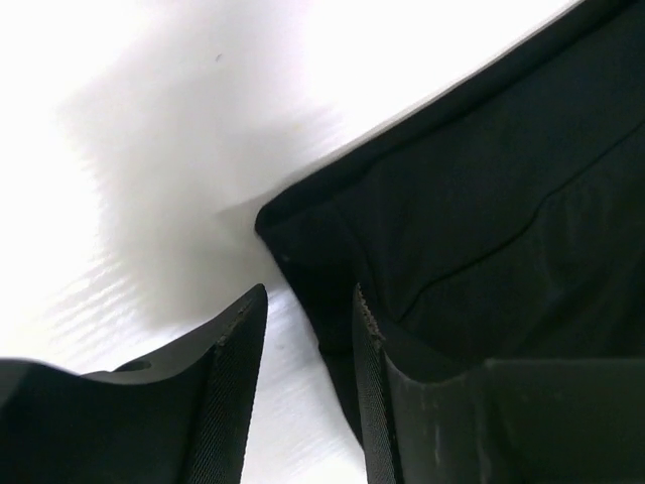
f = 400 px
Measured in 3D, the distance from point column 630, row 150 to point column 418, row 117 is 127 mm.
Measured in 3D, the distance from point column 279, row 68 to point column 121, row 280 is 87 mm.
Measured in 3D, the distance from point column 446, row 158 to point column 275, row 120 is 72 mm.
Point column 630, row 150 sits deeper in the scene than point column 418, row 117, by 46 mm.
